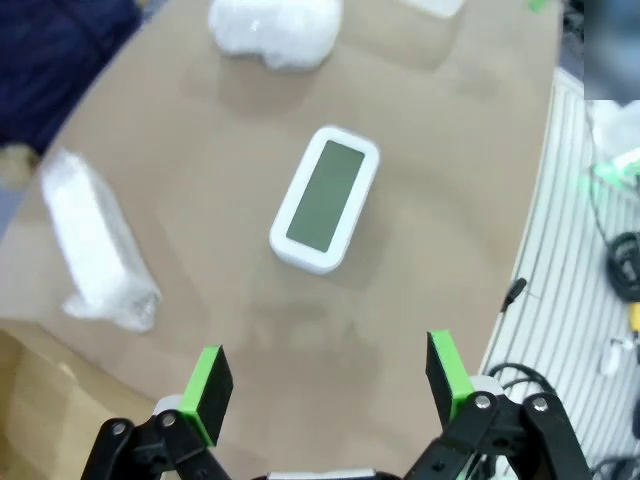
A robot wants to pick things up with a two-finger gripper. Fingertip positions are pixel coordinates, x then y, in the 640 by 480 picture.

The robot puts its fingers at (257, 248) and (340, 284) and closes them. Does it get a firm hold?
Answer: No

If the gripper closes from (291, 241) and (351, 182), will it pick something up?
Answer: No

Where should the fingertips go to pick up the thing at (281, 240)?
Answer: [[283, 189], [366, 220]]

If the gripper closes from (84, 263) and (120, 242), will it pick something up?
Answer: No

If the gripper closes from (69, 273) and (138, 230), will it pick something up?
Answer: Yes

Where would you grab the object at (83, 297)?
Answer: [[70, 275], [134, 221]]

